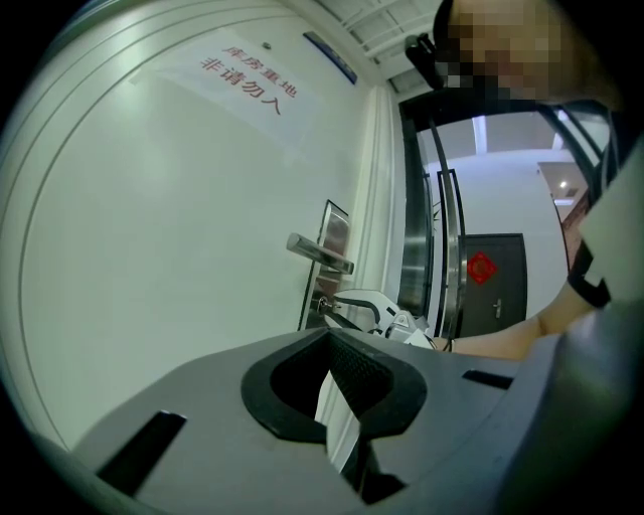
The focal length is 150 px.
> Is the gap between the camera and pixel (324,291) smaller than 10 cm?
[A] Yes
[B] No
[B] No
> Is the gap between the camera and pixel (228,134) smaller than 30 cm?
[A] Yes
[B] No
[A] Yes
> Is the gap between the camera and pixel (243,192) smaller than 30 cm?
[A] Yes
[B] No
[A] Yes
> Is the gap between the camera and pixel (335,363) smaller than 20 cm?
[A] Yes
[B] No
[A] Yes
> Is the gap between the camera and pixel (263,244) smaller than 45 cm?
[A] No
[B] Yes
[B] Yes
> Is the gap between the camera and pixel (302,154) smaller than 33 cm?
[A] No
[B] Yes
[B] Yes
